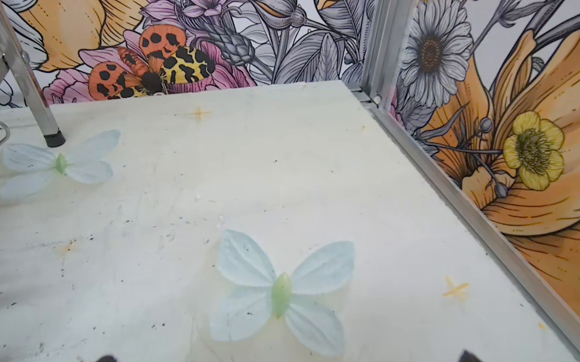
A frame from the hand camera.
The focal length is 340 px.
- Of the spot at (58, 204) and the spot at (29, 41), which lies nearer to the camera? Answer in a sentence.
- The spot at (58, 204) is closer to the camera.
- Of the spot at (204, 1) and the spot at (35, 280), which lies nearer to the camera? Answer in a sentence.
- The spot at (35, 280) is closer to the camera.
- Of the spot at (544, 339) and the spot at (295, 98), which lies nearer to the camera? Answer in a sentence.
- The spot at (544, 339) is closer to the camera.
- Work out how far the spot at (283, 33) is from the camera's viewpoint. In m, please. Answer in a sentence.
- The spot at (283, 33) sits about 0.440 m away.
